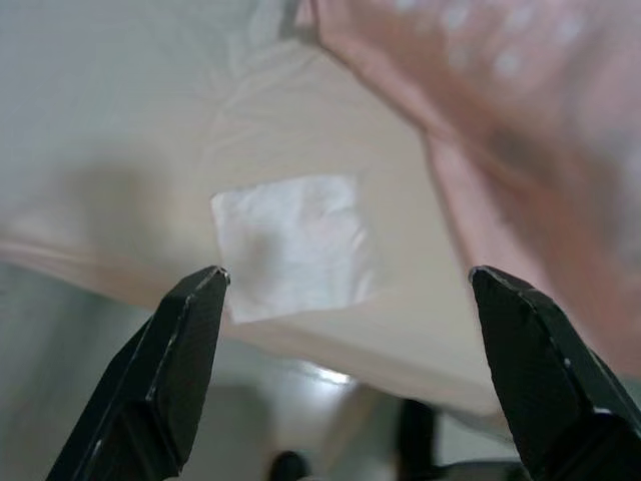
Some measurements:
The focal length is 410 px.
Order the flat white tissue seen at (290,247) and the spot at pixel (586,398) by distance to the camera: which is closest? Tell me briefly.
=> The spot at pixel (586,398), I think.
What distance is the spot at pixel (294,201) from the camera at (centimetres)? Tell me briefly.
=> I'd estimate 28.4cm.
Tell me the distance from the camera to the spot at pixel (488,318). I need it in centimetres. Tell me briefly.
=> 10.3cm, roughly.
